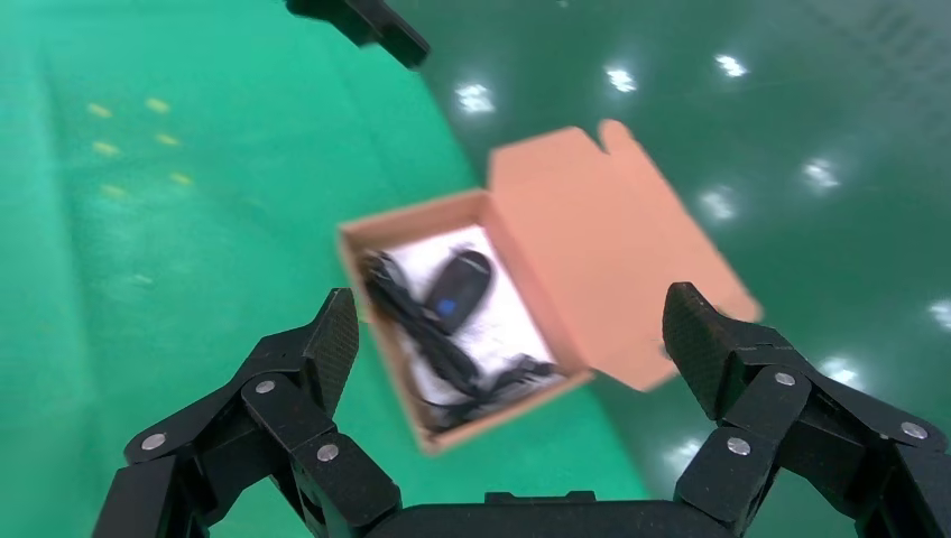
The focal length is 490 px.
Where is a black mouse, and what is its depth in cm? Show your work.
Location: (456, 294)
Endpoints: (439, 273), (478, 306)
Size in pixels = sqrt((478 - 439)**2 + (306 - 273)**2) = 51 px
True size ~ 5.5 cm
Distance = focal length * true size / size in pixels = 490 * 5.5 / 51 = 52.8 cm
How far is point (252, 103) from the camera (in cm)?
61.3
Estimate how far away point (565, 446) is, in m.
0.507
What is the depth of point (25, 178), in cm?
49.0
